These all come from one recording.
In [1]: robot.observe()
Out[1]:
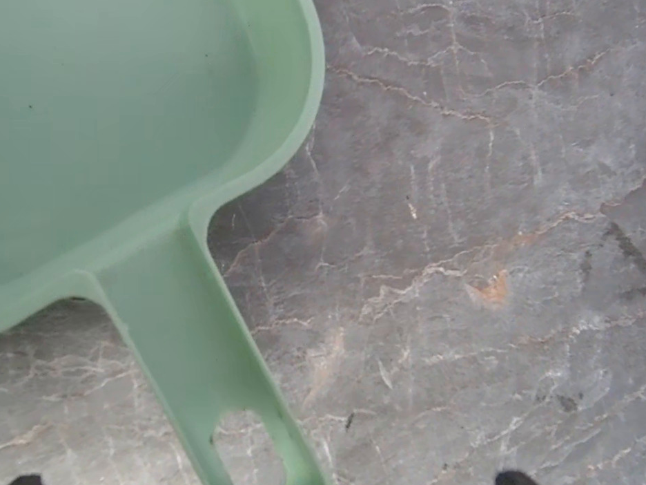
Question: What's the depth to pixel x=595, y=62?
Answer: Maybe 221 mm.

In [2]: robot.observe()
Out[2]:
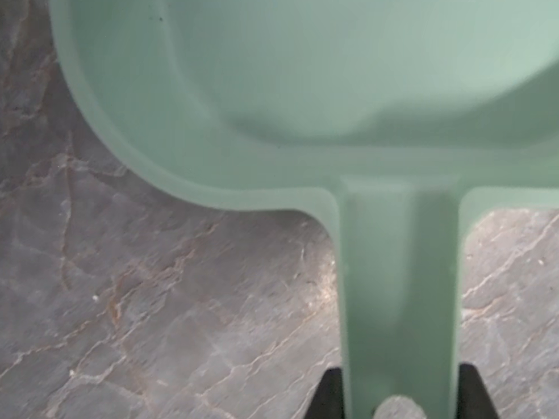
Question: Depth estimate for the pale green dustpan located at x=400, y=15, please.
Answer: That's 94 mm.

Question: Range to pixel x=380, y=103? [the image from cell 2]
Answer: Estimated at 101 mm.

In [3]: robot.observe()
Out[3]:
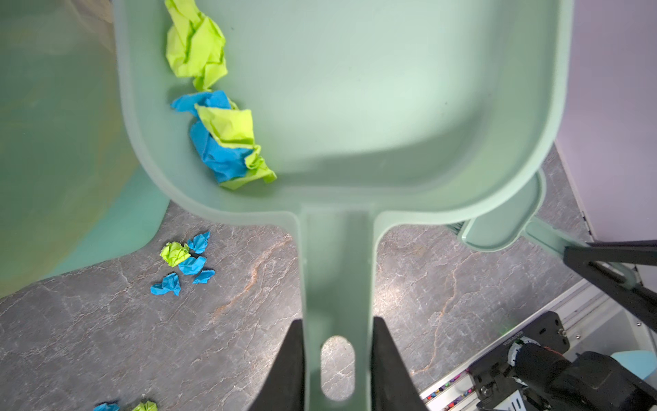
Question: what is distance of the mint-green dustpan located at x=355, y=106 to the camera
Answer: It's roughly 102 mm from the lens.

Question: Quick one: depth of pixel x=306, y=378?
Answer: Estimated at 75 mm.

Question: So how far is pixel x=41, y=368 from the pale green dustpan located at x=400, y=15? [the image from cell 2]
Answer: It comes to 180 mm.

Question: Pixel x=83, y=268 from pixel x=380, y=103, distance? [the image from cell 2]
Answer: Just about 122 mm.

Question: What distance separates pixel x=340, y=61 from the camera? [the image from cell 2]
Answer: I'd estimate 102 mm.

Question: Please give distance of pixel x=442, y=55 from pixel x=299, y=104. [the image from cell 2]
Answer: Somewhere around 41 mm.

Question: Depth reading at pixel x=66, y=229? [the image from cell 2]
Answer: Around 161 mm.

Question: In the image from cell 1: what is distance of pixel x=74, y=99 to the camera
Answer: Roughly 125 mm from the viewpoint.

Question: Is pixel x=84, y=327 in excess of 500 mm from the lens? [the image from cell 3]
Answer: No

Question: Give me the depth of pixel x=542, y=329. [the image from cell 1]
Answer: The camera is 213 mm from pixel x=542, y=329.

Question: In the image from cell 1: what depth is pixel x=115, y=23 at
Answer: Somewhere near 129 mm.

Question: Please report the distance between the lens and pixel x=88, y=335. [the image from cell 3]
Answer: Depth: 294 mm.

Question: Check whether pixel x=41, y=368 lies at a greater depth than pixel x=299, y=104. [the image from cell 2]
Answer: Yes

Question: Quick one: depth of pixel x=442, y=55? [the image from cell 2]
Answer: Pixel x=442, y=55 sits about 93 mm away.

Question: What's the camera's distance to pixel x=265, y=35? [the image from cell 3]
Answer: Approximately 97 mm.

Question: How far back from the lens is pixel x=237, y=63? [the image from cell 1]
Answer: It's 147 mm away.

